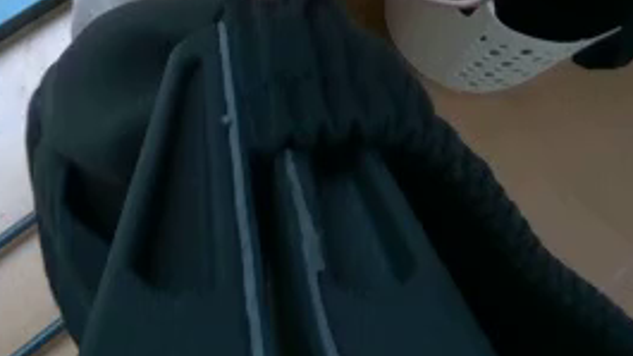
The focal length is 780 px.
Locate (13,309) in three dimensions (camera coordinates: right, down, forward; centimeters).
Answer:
(-46.9, 20.5, 117.9)

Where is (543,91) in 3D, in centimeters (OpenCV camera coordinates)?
(41.2, -16.4, 151.3)

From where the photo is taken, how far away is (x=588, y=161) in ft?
4.891

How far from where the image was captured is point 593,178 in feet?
4.866

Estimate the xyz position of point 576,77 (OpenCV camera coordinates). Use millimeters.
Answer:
(480, -194, 1541)

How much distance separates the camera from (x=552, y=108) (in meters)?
1.506

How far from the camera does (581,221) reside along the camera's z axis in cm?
145.3

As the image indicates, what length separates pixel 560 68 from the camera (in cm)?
154.0

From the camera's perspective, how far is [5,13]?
1.253 m

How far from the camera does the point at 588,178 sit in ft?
4.858

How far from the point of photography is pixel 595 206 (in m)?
1.469

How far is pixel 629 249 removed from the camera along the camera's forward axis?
145.9 centimetres
